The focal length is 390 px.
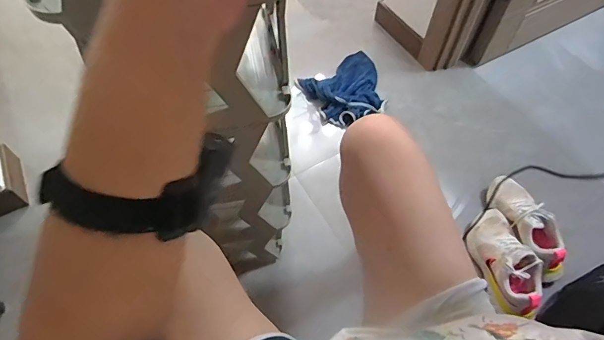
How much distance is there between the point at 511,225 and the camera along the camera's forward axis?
0.915 meters

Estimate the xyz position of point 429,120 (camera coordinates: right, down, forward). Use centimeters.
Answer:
(36.7, -14.2, 113.8)

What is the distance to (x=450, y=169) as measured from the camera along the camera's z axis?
3.749 feet

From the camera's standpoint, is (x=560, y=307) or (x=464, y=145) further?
(x=464, y=145)

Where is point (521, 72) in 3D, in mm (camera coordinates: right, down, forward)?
(680, -303, 1220)

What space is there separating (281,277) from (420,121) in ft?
1.974

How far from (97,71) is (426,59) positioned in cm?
127.4

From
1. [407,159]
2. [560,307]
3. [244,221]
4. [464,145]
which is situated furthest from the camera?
[464,145]

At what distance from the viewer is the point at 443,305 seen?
45.7 cm

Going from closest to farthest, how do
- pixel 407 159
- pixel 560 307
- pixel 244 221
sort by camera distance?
pixel 407 159, pixel 244 221, pixel 560 307

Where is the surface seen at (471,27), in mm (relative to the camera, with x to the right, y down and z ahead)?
(495, -415, 1149)

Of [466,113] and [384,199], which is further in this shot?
[466,113]

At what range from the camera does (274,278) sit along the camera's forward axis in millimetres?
899

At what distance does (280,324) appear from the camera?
33.82 inches

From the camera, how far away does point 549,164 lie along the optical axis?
1.063 metres

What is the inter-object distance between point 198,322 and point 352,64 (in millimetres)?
954

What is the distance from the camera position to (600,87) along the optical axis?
1.167m

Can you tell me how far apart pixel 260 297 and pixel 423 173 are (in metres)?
0.509

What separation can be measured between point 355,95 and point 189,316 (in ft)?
2.881

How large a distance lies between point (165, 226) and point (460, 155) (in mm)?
1048

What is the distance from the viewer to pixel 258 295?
86.7cm

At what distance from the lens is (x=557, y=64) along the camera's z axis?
47.90 inches

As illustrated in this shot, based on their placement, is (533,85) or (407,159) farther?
(533,85)
